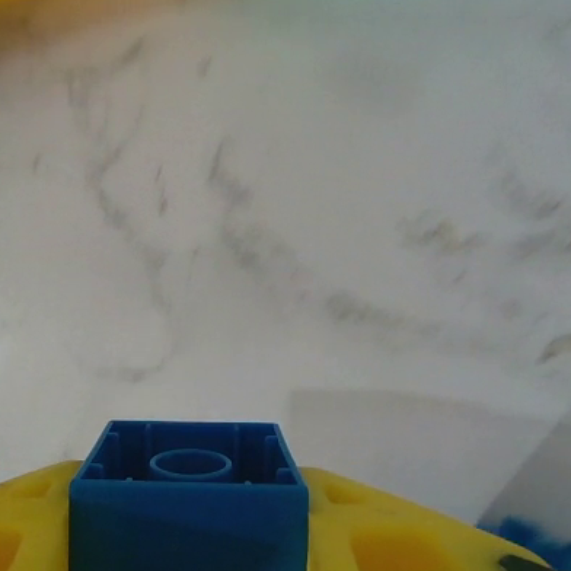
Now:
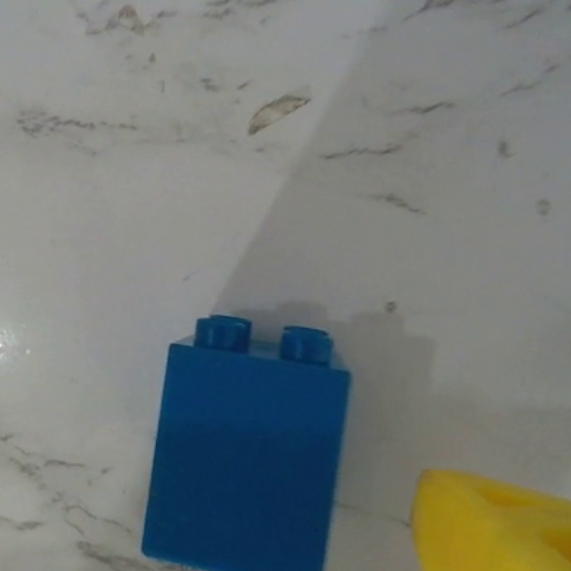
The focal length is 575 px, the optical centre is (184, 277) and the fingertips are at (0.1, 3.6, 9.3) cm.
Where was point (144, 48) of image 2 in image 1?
[454, 266]
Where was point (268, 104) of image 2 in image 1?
[560, 337]
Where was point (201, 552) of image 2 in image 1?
out of view
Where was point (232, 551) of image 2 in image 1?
out of view
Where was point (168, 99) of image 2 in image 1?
[469, 315]
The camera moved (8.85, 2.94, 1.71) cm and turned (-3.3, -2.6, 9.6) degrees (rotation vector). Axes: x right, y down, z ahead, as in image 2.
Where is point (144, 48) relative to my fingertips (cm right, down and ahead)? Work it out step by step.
Match in image 1: (454, 266)
Lens distortion: small
Without the rotation = (454, 266) rotated by (3.3, 2.6, -9.6) degrees = (479, 184)
Disparity in x = 479 − 144 = 335 px
Pixels from centre = 479 − 184 = 295 px
Depth = (focal length × move right − pixels from centre × move ahead) / disparity = (575 × 8.85 − 295 × 1.71) / 335 = (5088.75 − 504.45) / 335 = 4584.3 / 335 = 13.7 cm
Right of the camera = (x − centre x) × depth / focal length = (144 − 184) × 13.7 / 575 = -1.0 cm
Down from the camera = (y − centre y) × depth / focal length = (48 − 277) × 13.7 / 575 = -5.5 cm
Offset = (right, down, depth) − fingertips = (-1.0, -5.5, 13.7) − (0.1, 3.6, 9.3) = (-1.1, -9.1, 4.4) cm
Would closing now pinch that exact spot? no
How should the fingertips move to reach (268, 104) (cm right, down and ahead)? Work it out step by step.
Match in image 1: (560, 337)
Lens distortion: small
Without the rotation = (560, 337) rotated by (3.3, 2.6, -9.6) degrees = (600, 238)
Disparity in x = 600 − 268 = 332 px
Pixels from centre = 600 − 184 = 416 px
Depth = (focal length × move right − pixels from centre × move ahead) / disparity = (575 × 8.85 − 416 × 1.71) / 332 = (5088.75 − 711.36) / 332 = 4377.39 / 332 = 13.2 cm
Right of the camera = (x − centre x) × depth / focal length = (268 − 184) × 13.2 / 575 = 1.9 cm
Down from the camera = (y − centre y) × depth / focal length = (104 − 277) × 13.2 / 575 = -4.0 cm
Offset = (right, down, depth) − fingertips = (1.9, -4.0, 13.2) − (0.1, 3.6, 9.3) = (1.8, -7.6, 3.9) cm
Would closing now pinch that exact spot? no
